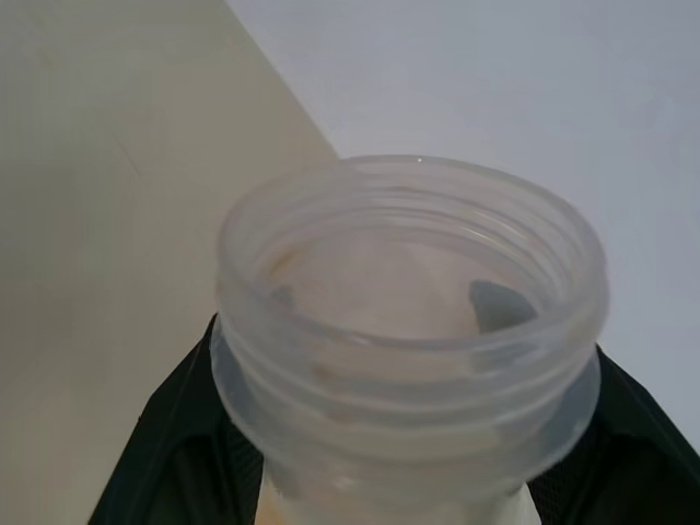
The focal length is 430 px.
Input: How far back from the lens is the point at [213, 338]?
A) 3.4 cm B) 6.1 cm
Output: B
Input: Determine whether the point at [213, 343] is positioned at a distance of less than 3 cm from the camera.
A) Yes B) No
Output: B
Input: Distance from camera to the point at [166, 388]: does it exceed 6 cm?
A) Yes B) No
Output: A
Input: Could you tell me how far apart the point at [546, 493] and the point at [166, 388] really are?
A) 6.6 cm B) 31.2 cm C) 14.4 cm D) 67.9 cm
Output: A
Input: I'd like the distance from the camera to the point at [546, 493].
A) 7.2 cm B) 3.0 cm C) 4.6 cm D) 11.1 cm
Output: A
